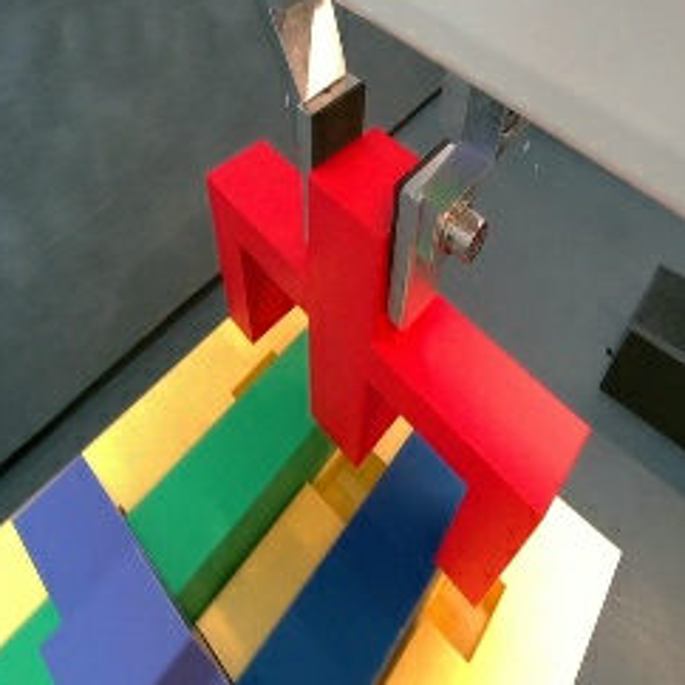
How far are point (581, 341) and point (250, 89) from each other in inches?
12.56

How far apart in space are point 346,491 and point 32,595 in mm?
155

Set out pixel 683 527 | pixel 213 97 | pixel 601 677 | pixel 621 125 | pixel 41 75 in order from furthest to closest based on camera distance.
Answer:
1. pixel 213 97
2. pixel 41 75
3. pixel 683 527
4. pixel 601 677
5. pixel 621 125

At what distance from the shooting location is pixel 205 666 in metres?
0.14

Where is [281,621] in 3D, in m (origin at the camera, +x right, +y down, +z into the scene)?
(-0.023, 0.078, 0.164)

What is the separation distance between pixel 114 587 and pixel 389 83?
0.46 meters

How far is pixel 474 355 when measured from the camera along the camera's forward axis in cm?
14.3

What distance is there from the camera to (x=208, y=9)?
1.217 feet

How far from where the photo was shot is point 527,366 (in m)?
0.33

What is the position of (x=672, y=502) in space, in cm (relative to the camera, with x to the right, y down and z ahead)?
(20.9, 7.6, 27.8)

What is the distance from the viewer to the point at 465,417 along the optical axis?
132 millimetres

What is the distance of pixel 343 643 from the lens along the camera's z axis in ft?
0.52

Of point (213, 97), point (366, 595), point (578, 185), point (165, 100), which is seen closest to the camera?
point (366, 595)

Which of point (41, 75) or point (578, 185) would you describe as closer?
point (41, 75)

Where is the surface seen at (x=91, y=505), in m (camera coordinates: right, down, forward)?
(-0.100, 0.049, 0.174)

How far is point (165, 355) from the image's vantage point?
1.108ft

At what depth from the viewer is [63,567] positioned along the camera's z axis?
0.532ft

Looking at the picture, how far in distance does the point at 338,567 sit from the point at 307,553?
0.04 m

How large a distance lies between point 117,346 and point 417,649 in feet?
0.85

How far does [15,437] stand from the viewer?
287mm

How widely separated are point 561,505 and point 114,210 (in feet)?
1.07

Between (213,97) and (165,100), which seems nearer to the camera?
(165,100)
